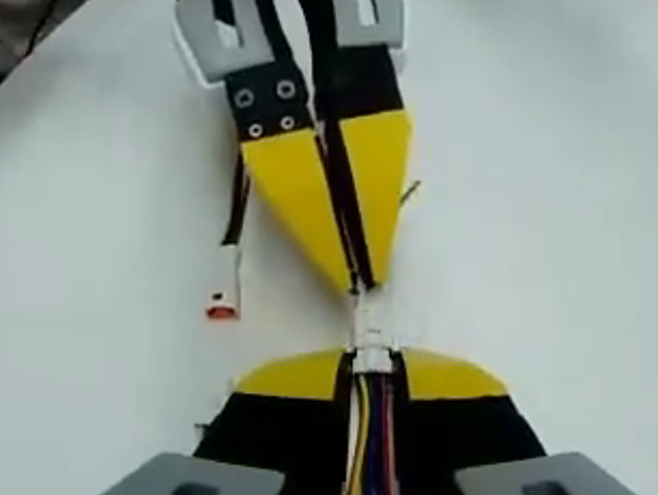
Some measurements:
1. camera to the spot at x=125, y=334 distance pls
(in centimetres)
Roughly 13.9 centimetres
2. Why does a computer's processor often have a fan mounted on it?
The fan carries away heat so the processor doesn't get too hot.
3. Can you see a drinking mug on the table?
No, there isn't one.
4. Please report the distance between the lens and the white connector located at x=364, y=336. (in centimetres)
Roughly 13.1 centimetres
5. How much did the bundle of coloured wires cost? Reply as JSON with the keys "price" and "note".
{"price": null, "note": "The price can't be told from the photo."}
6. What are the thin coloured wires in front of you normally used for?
Carrying electrical power or signals
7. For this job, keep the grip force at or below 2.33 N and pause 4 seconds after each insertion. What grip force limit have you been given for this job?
2.33 N
8. Please tell me the depth of the spot at x=168, y=95 as seen from the camera. (in centimetres)
Roughly 23.1 centimetres
9. What's the distance from my viewpoint to the spot at x=102, y=422? (in centimetres)
Roughly 11.8 centimetres
